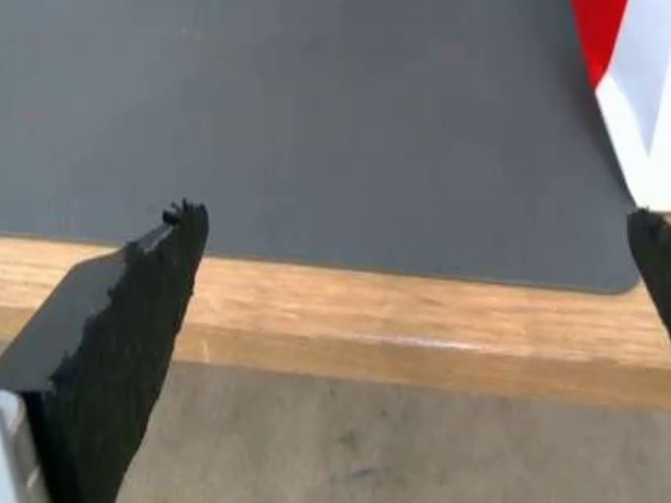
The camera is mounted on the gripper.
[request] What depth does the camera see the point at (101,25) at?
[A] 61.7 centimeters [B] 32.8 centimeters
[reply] B
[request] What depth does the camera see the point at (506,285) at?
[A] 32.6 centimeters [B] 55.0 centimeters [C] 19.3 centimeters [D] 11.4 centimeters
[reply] C
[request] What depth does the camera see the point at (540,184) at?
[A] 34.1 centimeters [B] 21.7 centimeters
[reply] B
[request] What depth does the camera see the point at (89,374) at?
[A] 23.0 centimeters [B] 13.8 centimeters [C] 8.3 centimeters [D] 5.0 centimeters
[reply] C
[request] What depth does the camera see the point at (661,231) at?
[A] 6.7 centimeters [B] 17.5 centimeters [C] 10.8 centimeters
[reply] C
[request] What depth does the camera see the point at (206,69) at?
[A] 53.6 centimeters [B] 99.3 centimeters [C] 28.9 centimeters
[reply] C
